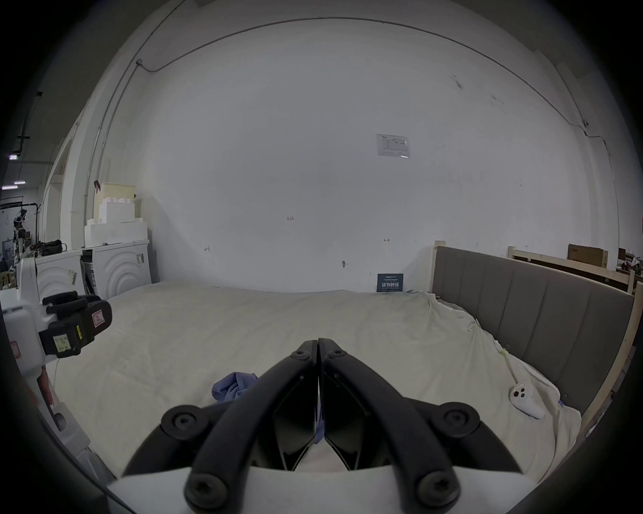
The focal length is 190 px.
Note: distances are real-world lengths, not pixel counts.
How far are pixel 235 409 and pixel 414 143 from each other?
1461 millimetres

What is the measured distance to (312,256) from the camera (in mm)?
1200

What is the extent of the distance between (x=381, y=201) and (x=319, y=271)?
59.6 cm

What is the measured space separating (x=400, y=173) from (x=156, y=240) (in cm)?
199.1

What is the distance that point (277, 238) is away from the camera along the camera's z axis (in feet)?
3.938

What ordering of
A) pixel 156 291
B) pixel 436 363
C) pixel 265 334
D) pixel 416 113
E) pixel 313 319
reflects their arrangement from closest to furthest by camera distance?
pixel 436 363
pixel 265 334
pixel 313 319
pixel 156 291
pixel 416 113

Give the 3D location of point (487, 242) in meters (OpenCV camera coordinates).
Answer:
(1.263, -0.109, 1.104)

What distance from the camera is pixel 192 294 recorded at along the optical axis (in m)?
0.982

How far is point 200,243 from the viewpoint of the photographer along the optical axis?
1.243 metres

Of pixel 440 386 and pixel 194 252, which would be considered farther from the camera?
pixel 194 252

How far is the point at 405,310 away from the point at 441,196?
32.44 inches

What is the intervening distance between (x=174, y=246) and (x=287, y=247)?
3.211 ft

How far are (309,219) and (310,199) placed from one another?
123 millimetres

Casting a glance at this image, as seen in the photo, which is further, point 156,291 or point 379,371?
point 156,291

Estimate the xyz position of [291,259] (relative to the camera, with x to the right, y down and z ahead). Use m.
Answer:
(-0.191, 0.016, 1.211)

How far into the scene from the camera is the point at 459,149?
3.377 ft

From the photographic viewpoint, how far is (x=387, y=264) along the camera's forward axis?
1178 millimetres

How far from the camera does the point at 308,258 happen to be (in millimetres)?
1203

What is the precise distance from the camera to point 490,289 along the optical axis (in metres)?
0.535

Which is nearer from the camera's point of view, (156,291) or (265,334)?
(265,334)

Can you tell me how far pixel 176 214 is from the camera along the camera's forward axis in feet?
4.027

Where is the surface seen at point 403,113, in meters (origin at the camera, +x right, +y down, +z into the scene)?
(0.580, -1.016, 1.027)

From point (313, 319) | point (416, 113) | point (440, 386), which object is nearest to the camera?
point (440, 386)
